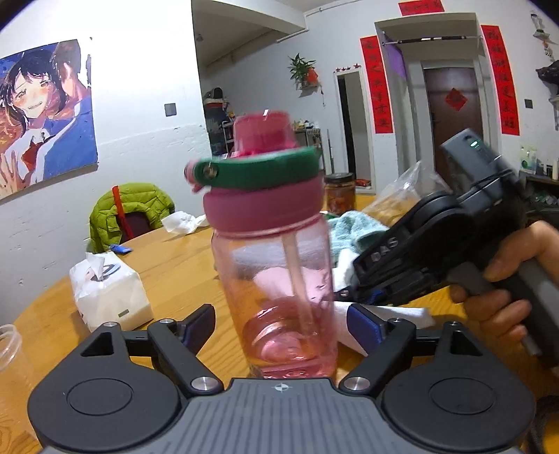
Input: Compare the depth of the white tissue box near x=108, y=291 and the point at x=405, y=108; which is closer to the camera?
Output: The white tissue box near x=108, y=291
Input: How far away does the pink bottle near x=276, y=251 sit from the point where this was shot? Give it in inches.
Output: Around 5.1in
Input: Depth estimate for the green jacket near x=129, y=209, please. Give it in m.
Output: Around 1.243m
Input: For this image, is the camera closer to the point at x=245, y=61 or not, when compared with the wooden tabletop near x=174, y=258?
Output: No
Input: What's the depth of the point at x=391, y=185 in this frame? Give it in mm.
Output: Around 397mm
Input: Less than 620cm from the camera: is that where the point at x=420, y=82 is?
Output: Yes
